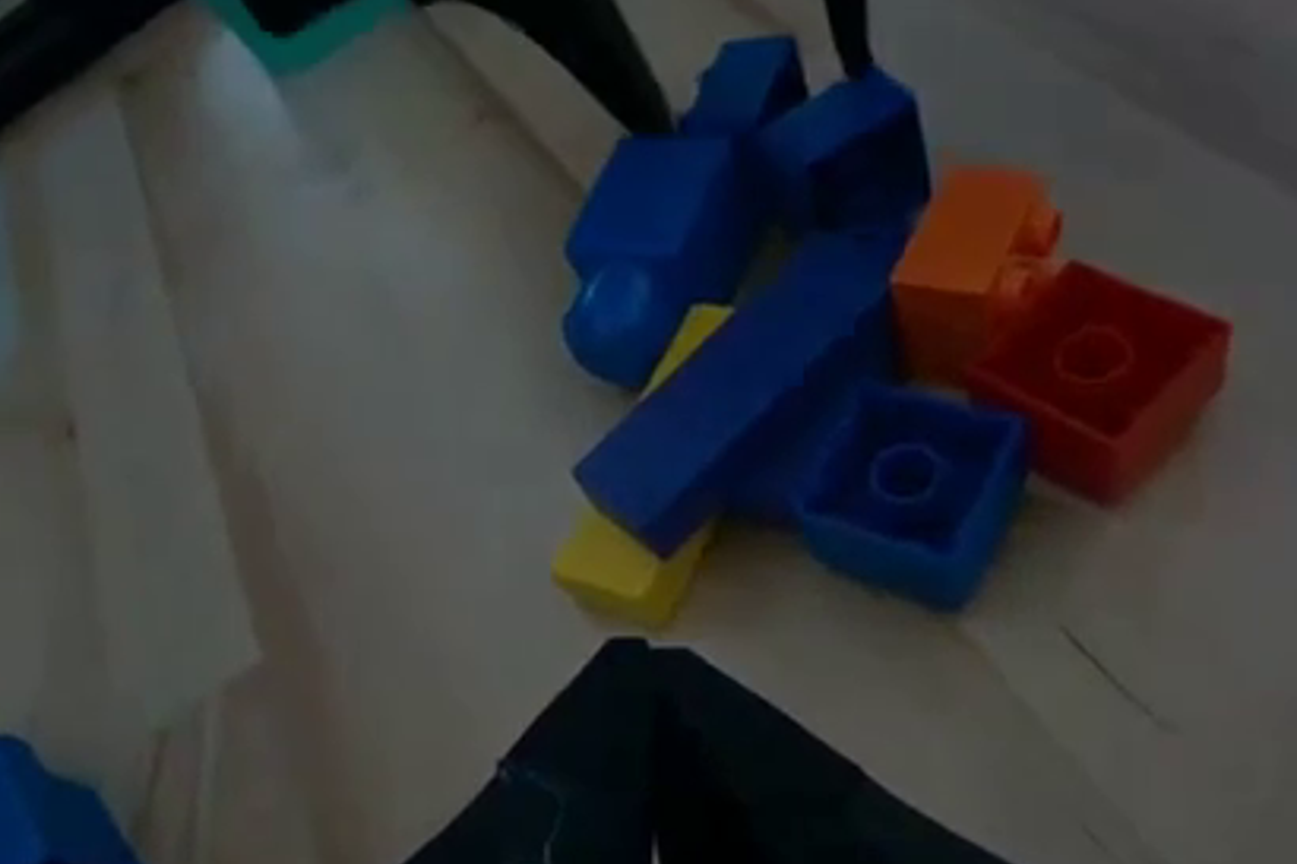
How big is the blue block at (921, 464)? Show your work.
Real size: about 3.6 cm
Endpoints: (877, 583), (946, 399)
Size in the image = sqrt((946 - 877)^2 + (583 - 399)^2) = 197 px
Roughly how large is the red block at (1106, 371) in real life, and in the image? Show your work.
Real size: about 3.5 cm
Endpoints: (1033, 450), (1171, 302)
Size in the image = sqrt((1171 - 1033)^2 + (450 - 302)^2) = 202 px
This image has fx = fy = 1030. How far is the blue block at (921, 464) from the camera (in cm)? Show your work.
Depth = focal length * real size / size in the image = 1030 * 3.6 / 197 = 18.8 cm
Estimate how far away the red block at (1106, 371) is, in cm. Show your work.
Depth = focal length * real size / size in the image = 1030 * 3.5 / 202 = 17.8 cm
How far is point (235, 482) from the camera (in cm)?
30.1
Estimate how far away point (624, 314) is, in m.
0.237
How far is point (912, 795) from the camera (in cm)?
18.0
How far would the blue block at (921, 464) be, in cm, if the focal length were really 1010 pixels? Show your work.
Depth = focal length * real size / size in the image = 1010 * 3.6 / 197 = 18.5 cm
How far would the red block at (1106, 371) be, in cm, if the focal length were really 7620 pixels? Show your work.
Depth = focal length * real size / size in the image = 7620 * 3.5 / 202 = 132.0 cm
